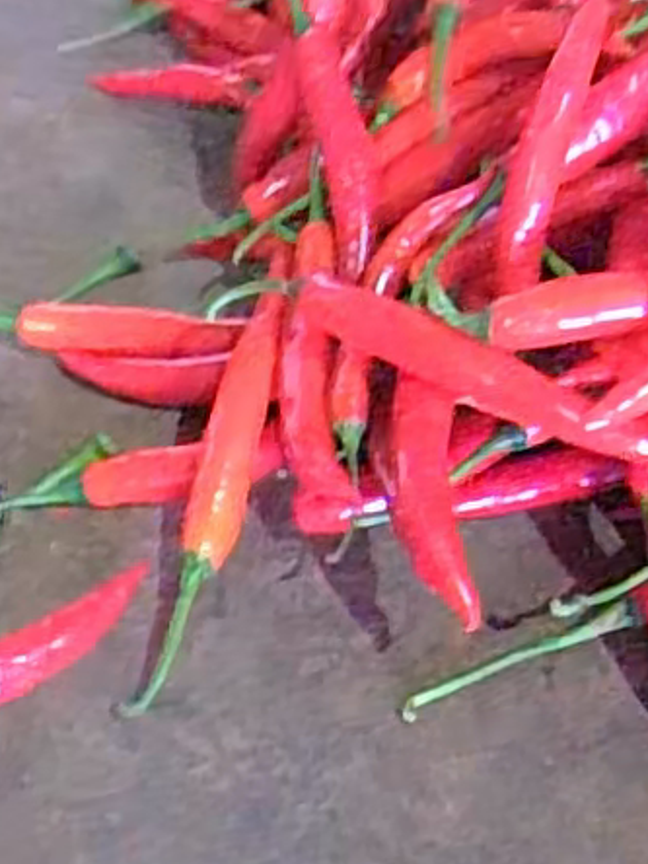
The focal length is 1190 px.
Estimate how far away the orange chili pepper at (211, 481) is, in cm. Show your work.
Edges: (274, 289), (148, 706)
Real size ≈ 15.0 cm
Apparent size = √((274 - 148)² + (706 - 289)²) = 436 px
Distance = focal length · real size / apparent size = 1190 · 15.0 / 436 = 40.9 cm
